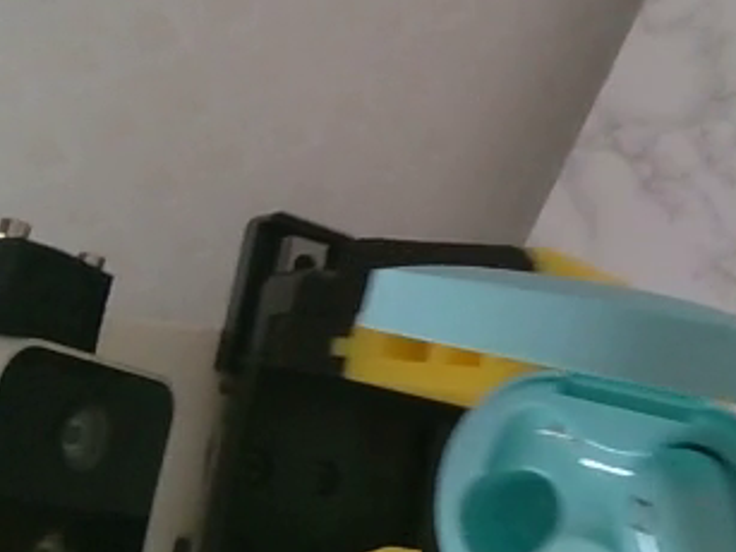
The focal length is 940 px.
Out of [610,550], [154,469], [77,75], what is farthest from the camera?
[77,75]

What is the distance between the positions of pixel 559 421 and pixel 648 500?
1.9cm

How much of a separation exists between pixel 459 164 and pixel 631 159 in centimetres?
15.8

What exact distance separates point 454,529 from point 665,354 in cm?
6.0

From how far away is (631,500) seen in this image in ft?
0.41

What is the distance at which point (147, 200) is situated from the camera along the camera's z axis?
67.3cm

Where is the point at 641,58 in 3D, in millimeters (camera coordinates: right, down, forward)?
(197, -156, 651)

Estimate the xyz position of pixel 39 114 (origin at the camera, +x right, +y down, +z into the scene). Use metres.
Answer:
(-0.208, -0.104, 0.623)

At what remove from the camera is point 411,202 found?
747mm

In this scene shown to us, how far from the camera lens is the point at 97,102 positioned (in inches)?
24.89

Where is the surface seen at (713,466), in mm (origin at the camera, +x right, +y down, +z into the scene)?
(44, 24, 115)

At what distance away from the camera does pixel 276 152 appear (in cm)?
69.0

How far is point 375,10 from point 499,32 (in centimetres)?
10.3

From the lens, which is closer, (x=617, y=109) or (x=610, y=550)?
(x=610, y=550)

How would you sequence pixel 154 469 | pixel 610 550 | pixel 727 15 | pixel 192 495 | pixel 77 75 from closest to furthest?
pixel 610 550 < pixel 154 469 < pixel 192 495 < pixel 727 15 < pixel 77 75

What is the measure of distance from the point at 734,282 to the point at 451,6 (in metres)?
0.30

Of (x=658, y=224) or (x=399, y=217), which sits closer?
(x=658, y=224)

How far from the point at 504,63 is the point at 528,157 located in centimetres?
8.5

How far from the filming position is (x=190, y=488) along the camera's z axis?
0.618 ft

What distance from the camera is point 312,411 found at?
0.19 metres

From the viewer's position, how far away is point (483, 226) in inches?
30.74

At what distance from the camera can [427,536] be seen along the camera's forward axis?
189mm

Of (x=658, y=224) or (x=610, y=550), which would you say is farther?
(x=658, y=224)
